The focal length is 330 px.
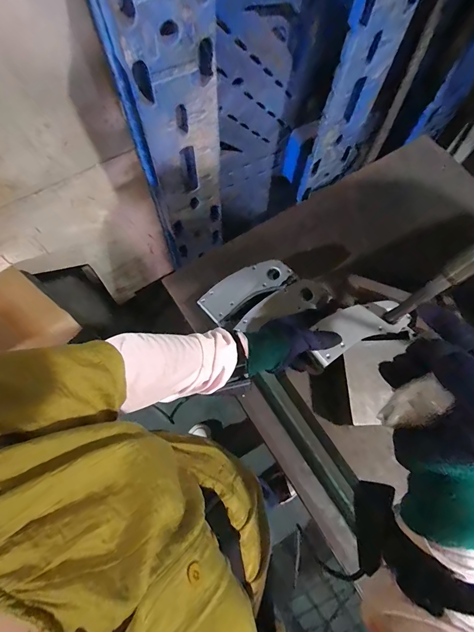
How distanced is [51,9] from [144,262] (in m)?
0.748

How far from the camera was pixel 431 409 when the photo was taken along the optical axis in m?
0.250

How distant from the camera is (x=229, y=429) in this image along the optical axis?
1317 millimetres

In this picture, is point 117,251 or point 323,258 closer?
point 323,258

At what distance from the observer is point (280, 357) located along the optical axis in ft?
1.624

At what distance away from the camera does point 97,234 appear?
3.152 ft

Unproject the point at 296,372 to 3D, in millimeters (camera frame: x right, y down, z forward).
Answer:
(103, 98, 574)

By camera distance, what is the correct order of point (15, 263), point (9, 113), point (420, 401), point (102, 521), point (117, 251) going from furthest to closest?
1. point (117, 251)
2. point (15, 263)
3. point (9, 113)
4. point (420, 401)
5. point (102, 521)

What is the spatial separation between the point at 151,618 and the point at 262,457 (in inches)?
45.07

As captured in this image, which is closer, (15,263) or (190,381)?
(190,381)

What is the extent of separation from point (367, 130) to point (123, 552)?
103.7 cm

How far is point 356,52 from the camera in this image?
0.644 meters

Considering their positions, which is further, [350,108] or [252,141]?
[252,141]

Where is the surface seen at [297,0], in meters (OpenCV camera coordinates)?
(0.112, -0.590, 0.620)

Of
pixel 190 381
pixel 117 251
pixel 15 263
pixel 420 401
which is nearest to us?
pixel 420 401

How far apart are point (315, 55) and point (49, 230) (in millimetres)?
761

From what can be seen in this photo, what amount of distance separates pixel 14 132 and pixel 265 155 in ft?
1.998

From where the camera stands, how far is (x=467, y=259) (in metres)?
0.355

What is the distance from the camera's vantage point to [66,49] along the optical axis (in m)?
0.558

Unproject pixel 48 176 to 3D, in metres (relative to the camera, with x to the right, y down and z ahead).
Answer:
(-0.416, -0.307, 0.732)

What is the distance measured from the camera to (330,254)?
0.740 m

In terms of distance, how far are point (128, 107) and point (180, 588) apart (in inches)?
28.98

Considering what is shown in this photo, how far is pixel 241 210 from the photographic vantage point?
1110 millimetres
